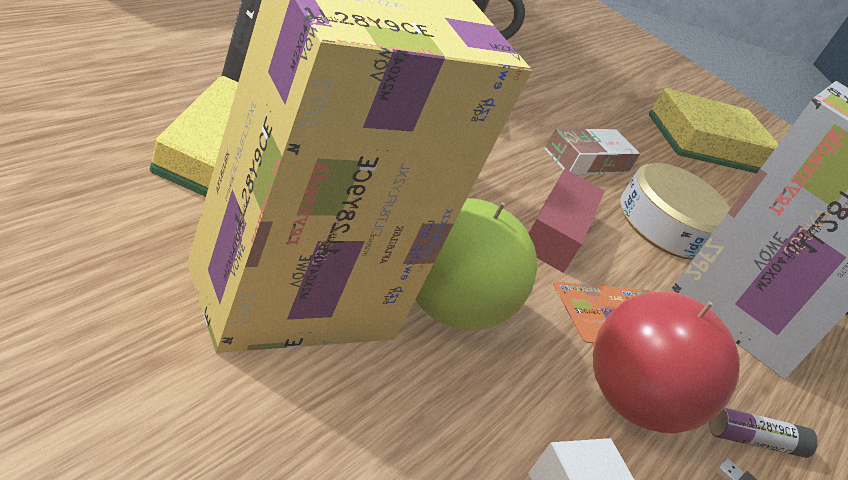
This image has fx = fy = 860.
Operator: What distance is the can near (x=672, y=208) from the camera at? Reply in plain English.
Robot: Estimated at 64.3 centimetres.
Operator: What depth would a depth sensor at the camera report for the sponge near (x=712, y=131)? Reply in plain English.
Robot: Maybe 80.1 centimetres.
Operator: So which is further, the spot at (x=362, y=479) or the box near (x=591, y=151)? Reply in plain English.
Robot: It's the box near (x=591, y=151).
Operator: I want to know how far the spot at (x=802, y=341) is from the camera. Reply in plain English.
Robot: I'd say 57.2 centimetres.
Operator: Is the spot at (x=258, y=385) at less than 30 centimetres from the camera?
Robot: no
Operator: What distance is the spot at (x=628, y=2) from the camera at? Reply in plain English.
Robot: 397.7 centimetres or so.
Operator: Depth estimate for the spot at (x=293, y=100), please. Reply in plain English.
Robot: Approximately 34.0 centimetres.
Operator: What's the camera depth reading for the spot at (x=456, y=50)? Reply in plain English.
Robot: I'd estimate 35.8 centimetres.
